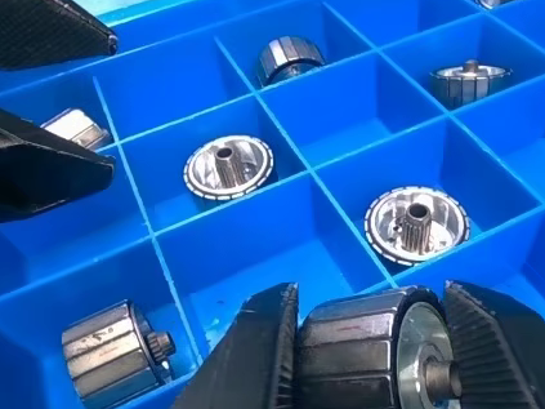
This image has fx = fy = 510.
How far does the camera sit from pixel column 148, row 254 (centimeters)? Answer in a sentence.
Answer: Looking through the camera, pixel column 148, row 254 is about 16.5 cm away.
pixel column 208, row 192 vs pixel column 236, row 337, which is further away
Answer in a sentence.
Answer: In terms of distance to the camera, between pixel column 208, row 192 and pixel column 236, row 337 the larger belongs to pixel column 208, row 192.
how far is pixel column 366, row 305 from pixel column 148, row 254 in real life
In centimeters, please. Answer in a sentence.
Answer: Pixel column 148, row 254 and pixel column 366, row 305 sit about 9.3 cm from each other.
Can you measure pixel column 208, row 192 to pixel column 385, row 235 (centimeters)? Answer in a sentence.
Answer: The vector from pixel column 208, row 192 to pixel column 385, row 235 has a length of 6.6 cm.
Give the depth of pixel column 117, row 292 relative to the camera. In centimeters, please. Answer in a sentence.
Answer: Looking through the camera, pixel column 117, row 292 is about 16.8 cm away.
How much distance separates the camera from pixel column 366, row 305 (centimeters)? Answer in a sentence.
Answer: The photo places pixel column 366, row 305 at a depth of 9.1 cm.
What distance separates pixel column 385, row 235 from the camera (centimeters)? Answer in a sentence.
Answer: As far as I can tell, pixel column 385, row 235 is 17.5 cm from the camera.
